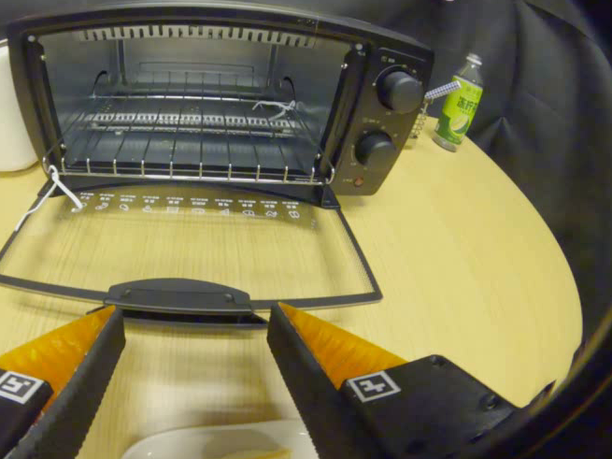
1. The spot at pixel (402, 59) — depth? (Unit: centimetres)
18.7 centimetres.
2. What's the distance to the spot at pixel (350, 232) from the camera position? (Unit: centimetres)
28.1 centimetres.
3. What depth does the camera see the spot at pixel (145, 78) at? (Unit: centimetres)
31.6 centimetres.
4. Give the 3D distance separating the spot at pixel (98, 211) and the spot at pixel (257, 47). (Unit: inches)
12.8 inches.
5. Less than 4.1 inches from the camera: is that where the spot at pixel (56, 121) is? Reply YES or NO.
NO.
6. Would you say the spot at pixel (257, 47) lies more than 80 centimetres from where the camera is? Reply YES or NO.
NO.
